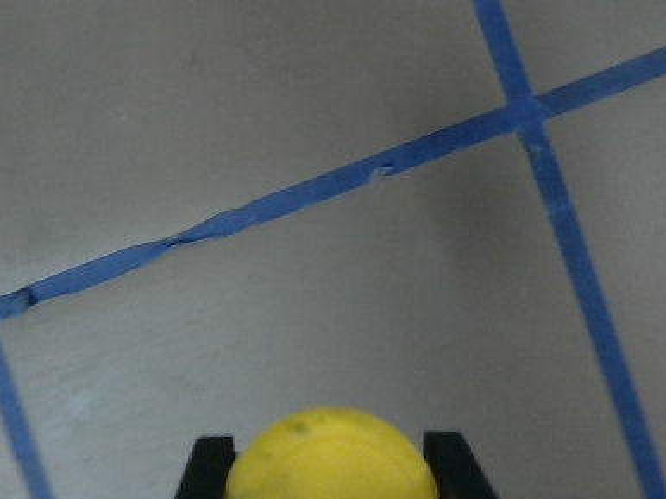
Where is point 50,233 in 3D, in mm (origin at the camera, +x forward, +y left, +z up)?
(326, 117, 6)

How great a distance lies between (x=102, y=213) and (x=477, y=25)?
0.548ft

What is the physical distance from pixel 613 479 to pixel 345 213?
14.9 centimetres

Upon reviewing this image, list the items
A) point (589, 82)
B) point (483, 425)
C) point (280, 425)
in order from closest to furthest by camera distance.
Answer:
point (280, 425) < point (589, 82) < point (483, 425)

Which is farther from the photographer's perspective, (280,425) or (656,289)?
(656,289)

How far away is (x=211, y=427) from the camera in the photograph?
33.6cm

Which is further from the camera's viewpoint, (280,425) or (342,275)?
(342,275)

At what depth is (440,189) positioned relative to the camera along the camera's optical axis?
1.048ft

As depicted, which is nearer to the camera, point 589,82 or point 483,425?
point 589,82

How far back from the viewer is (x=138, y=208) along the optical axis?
1.063 ft

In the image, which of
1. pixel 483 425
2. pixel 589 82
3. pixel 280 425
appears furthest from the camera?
pixel 483 425

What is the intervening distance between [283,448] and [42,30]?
0.778 feet

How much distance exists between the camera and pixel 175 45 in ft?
1.03

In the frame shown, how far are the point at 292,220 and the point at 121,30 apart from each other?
0.10 m

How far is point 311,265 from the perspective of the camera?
0.33 metres

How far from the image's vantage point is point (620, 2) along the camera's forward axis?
0.31 metres

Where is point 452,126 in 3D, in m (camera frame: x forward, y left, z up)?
(0.316, -0.047, 0.048)

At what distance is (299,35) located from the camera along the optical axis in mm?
312

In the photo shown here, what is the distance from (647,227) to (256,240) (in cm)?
15.2

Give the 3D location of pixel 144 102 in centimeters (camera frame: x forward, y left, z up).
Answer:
(31.8, 7.6, 5.9)

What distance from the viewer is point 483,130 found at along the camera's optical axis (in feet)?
1.03

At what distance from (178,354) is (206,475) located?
0.20 meters

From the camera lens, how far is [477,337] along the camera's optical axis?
1.075 ft
